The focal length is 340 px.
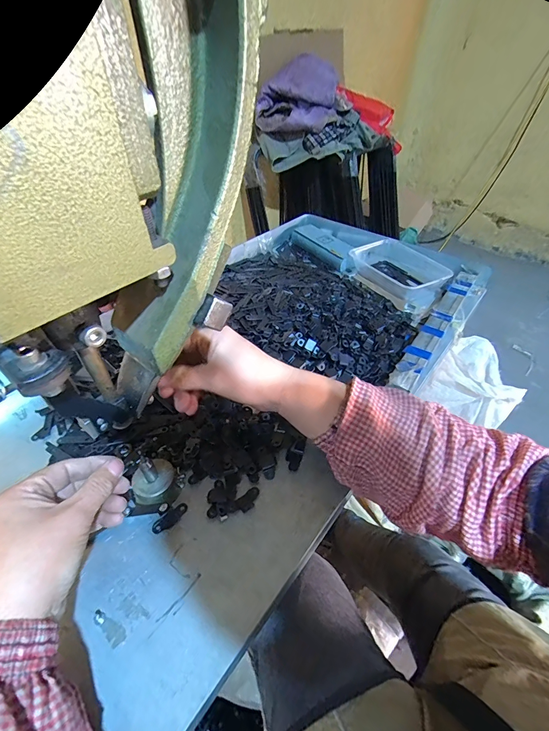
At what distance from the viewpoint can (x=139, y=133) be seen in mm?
147

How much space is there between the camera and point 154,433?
1.205 feet

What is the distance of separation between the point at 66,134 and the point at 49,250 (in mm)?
43

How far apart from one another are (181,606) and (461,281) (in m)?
0.59

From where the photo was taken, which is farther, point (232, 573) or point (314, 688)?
point (314, 688)

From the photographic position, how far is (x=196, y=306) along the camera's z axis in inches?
8.42

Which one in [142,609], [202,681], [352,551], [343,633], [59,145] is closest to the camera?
[59,145]

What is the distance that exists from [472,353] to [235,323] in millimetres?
937

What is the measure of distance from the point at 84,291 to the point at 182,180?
9.3cm

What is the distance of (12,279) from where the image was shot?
13.3cm

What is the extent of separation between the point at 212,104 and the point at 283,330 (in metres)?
0.32

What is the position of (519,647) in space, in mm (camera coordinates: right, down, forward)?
(324, 374, 447)

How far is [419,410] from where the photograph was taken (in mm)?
316

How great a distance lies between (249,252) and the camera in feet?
2.17

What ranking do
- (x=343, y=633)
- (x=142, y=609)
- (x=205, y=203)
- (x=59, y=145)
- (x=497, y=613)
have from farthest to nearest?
(x=497, y=613) > (x=343, y=633) > (x=142, y=609) > (x=205, y=203) > (x=59, y=145)

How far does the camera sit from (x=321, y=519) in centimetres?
31.0

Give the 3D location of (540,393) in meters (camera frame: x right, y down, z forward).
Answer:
(1.233, 0.131, 1.568)

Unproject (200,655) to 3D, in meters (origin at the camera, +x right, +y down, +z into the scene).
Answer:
(-0.053, 0.210, 0.245)

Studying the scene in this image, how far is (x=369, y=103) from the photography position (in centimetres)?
131.4

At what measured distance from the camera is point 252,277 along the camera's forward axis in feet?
1.99

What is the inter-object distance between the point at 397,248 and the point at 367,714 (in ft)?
2.19

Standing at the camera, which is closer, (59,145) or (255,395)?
(59,145)

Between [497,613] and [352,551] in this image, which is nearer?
[497,613]
